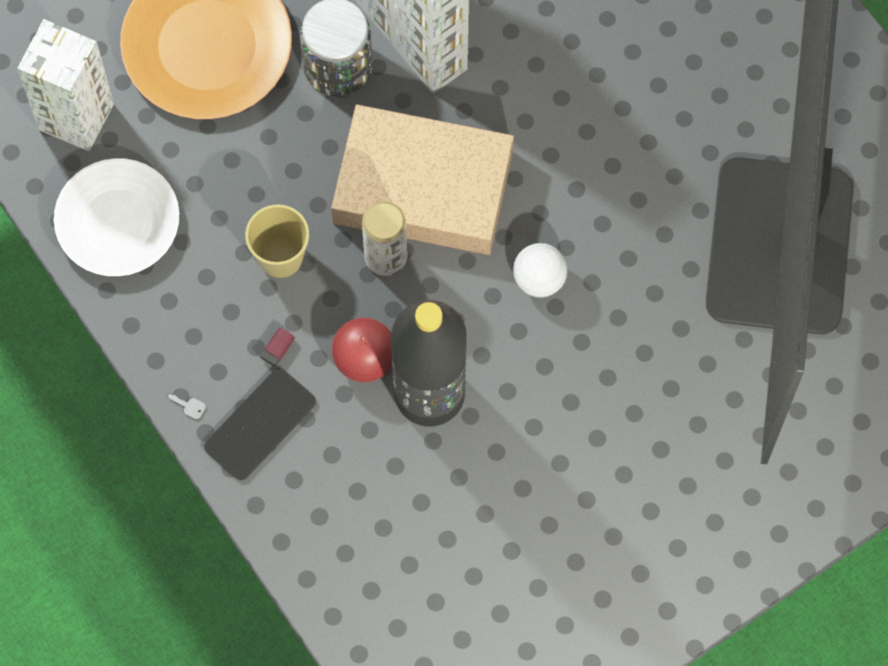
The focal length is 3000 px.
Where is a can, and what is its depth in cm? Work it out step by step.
Position in the image: (384, 238)
Opposite edges: (363, 238), (406, 238)
Apparent size = 406 - 363 = 43 px
Actual size ≈ 5.2 cm
Distance from the camera = focal length · actual size / apparent size = 3000 · 5.2 / 43 = 362.8 cm
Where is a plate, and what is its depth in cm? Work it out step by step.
Position in the image: (116, 217)
Opposite edges: (55, 217), (178, 217)
Apparent size = 178 - 55 = 123 px
Actual size ≈ 15.4 cm
Distance from the camera = focal length · actual size / apparent size = 3000 · 15.4 / 123 = 375.6 cm
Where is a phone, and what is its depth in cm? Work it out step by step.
Position in the image: (260, 424)
Opposite edges: (221, 465), (298, 383)
Apparent size = √((298 - 221)² + (465 - 383)²) = 112 px
Actual size ≈ 14.0 cm
Distance from the camera = focal length · actual size / apparent size = 3000 · 14.0 / 112 = 375.0 cm
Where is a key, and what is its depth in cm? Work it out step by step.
Position in the image: (190, 407)
Opposite edges: (169, 394), (202, 413)
Apparent size = √((202 - 169)² + (413 - 394)²) = 38 px
Actual size ≈ 4.7 cm
Distance from the camera = focal length · actual size / apparent size = 3000 · 4.7 / 38 = 371.1 cm
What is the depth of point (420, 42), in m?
3.73
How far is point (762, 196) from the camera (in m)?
3.78
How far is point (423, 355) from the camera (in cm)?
345.9
